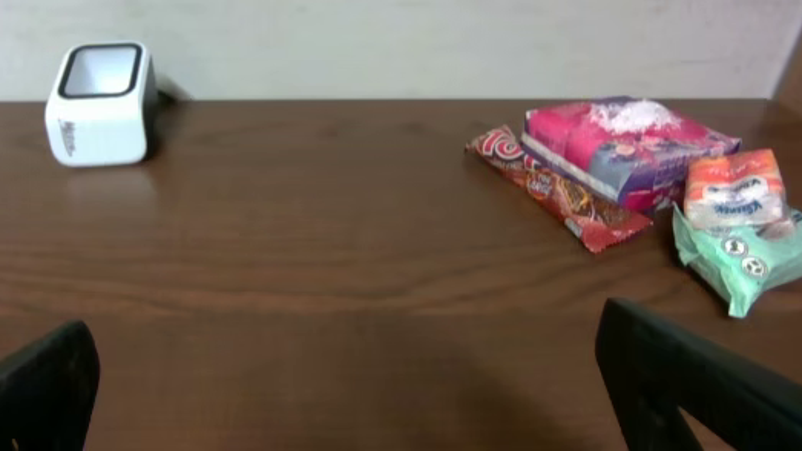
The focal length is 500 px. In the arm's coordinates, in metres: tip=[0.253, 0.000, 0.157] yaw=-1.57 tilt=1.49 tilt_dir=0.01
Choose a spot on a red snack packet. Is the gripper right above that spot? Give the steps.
Red snack packet: at (601, 223)
Going straight down, the gripper lands: below the image
Offset right in the image ~ 0.200 m
Offset up in the image ~ 0.244 m
Image right, in the arm's axes = (cos(yaw), sin(yaw)) = (cos(-1.57), sin(-1.57)) = (0.001, -1.000)
Image up, in the arm's axes = (-sin(yaw), cos(yaw)) = (1.000, 0.001)
Move = offset right * image right + offset up * image up = 0.200 * (0.001, -1.000) + 0.244 * (1.000, 0.001) = (0.244, -0.200) m
New position = tip + move = (0.253, 0.000) + (0.244, -0.200) = (0.497, -0.200) m
Length of the move = sqrt(0.244**2 + (-0.200)**2) = 0.315 m
Lined up (within 0.02 m)? 0.315 >= 0.02, so no
